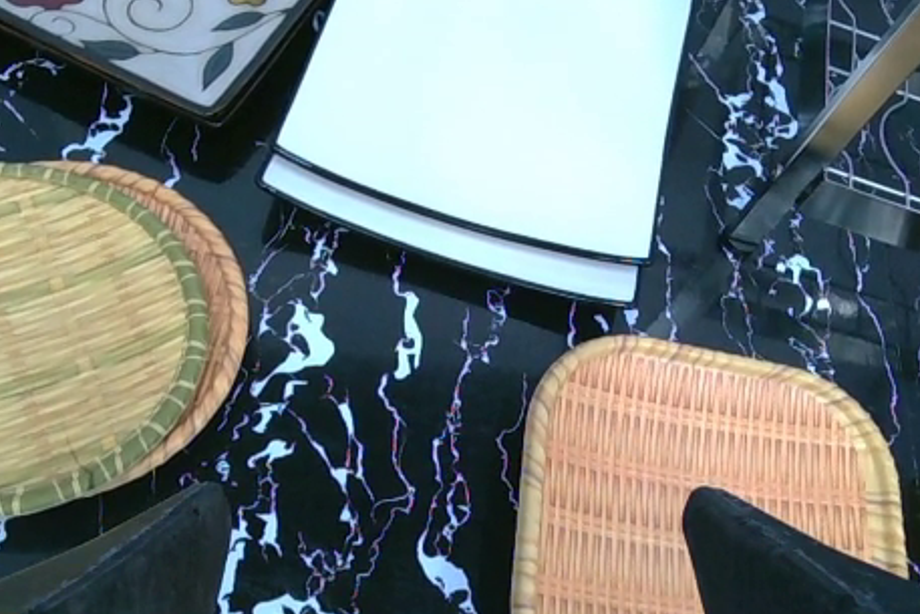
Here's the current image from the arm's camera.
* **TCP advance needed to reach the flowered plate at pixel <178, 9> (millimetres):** 381
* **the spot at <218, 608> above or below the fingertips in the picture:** below
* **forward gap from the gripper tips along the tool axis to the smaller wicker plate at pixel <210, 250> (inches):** 9.2
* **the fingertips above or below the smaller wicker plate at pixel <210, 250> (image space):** below
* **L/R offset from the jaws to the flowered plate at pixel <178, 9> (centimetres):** 17.1 left
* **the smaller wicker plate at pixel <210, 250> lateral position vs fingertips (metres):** 0.133 left
